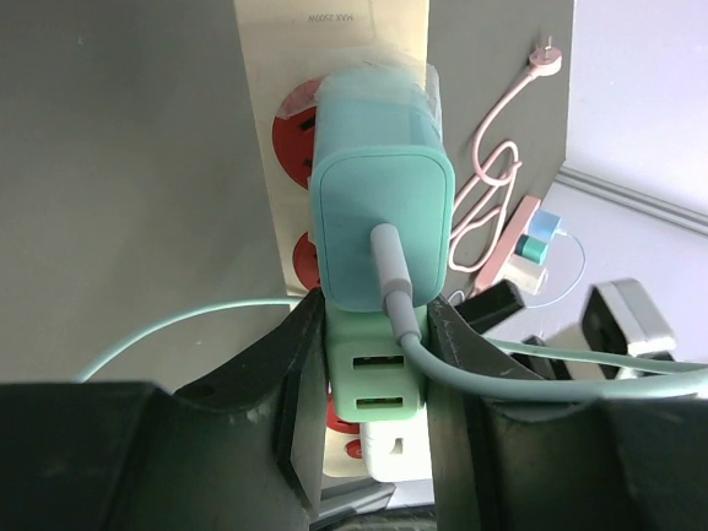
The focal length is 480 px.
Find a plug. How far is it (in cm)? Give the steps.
Position in the image: (546, 58)
Edge pixels: (531, 75), (557, 49)
Apparent size = √((557 − 531)² + (75 − 49)²) = 37 px
Real size ≈ 4.3 cm
Distance from the camera = focal length × real size ÷ apparent size = 480 × 4.3 ÷ 37 = 55.8 cm
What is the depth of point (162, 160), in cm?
22.3
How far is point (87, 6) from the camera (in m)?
0.172
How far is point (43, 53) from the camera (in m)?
0.167
